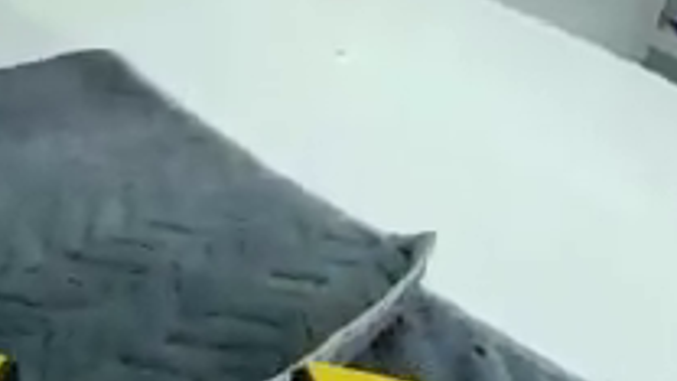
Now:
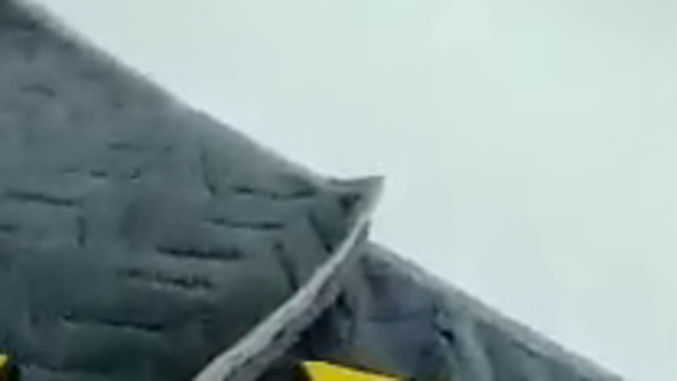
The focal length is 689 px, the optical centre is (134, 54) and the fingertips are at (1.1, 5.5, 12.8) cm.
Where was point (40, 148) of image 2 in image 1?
[168, 190]
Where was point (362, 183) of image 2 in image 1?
[417, 238]
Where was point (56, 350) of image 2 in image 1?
[204, 336]
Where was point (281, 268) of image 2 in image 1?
[358, 294]
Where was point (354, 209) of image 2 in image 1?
[412, 256]
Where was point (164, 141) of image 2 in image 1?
[262, 195]
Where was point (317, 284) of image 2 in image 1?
[382, 308]
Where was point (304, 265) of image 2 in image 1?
[375, 293]
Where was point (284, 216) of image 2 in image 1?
[359, 258]
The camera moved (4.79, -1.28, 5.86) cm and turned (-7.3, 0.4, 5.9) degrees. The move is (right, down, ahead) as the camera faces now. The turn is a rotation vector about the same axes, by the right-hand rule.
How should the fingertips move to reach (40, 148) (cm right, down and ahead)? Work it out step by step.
Same point in image 1: (168, 190)
Lens distortion: small
Without the rotation = (168, 190) rotated by (7.3, -0.4, -5.9) degrees = (172, 97)
Disparity in x = 172 - 40 = 132 px
Pixels from centre = 172 - 134 = 38 px
Depth = (focal length × move right - pixels from centre × move ahead) / disparity = (689 × 4.79 - 38 × 5.86) / 132 = (3300.31 - 222.68) / 132 = 3077.63 / 132 = 23.3 cm
Right of the camera = (x - centre x) × depth / focal length = (40 - 134) × 23.3 / 689 = -3.2 cm
Down from the camera = (y - centre y) × depth / focal length = (148 - 54) × 23.3 / 689 = 3.2 cm
From the fingertips = (right, down, depth) - fingertips = (-3.2, 3.2, 23.3) - (1.1, 5.5, 12.8) = (-4.3, -2.3, 10.5) cm
Is that point where the fingertips would close? no
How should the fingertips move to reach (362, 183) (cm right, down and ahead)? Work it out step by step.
Same point in image 1: (417, 238)
Lens distortion: too large to triangulate
Depth by eye ≈ 23.1 cm
Right of the camera ≈ 8.1 cm
Down from the camera ≈ 4.6 cm
From the fingertips = (right, down, depth) - fingertips = (8.1, 4.6, 23.1) - (1.1, 5.5, 12.8) = (7.0, -0.9, 10.3) cm
Is that point where the fingertips would close? no
